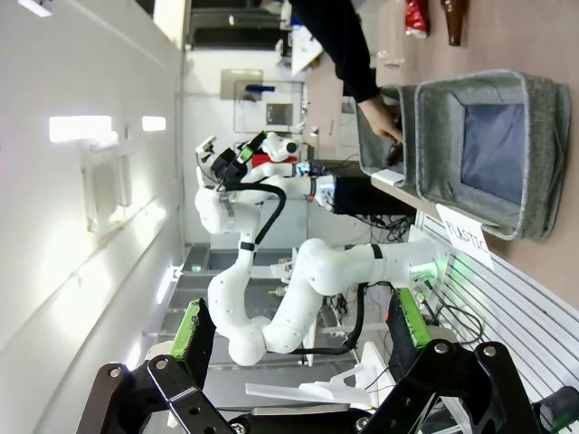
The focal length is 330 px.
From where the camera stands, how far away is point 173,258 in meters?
5.31

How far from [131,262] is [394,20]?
3500 millimetres

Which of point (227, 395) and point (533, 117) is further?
point (227, 395)

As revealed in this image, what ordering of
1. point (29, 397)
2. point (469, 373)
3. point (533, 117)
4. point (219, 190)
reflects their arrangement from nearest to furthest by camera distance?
1. point (469, 373)
2. point (533, 117)
3. point (219, 190)
4. point (29, 397)

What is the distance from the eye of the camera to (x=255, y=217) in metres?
1.01

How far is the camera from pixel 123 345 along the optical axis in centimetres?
307.9

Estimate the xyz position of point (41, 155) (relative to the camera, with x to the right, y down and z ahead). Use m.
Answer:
(-1.658, -0.457, 1.723)

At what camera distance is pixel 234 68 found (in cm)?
531.5

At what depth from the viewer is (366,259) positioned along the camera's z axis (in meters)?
0.92

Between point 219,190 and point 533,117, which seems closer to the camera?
point 533,117

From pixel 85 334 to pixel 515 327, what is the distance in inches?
112.27

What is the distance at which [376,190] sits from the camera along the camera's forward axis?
75.24 inches

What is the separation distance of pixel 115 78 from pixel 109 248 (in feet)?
5.58

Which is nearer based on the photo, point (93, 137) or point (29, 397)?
point (29, 397)

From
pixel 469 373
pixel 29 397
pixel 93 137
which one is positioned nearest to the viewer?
pixel 469 373

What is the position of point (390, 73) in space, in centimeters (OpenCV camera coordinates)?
(29.7, -44.4, 87.7)

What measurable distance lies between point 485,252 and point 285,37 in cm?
579.1

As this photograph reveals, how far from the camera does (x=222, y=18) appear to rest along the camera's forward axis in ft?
15.86

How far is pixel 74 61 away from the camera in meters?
1.97

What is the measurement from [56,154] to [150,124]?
223.7cm

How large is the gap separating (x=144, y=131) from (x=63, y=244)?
213.6 centimetres

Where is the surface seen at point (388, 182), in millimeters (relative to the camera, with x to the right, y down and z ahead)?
(232, -97, 750)

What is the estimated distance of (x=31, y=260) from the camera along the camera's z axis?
1.65m
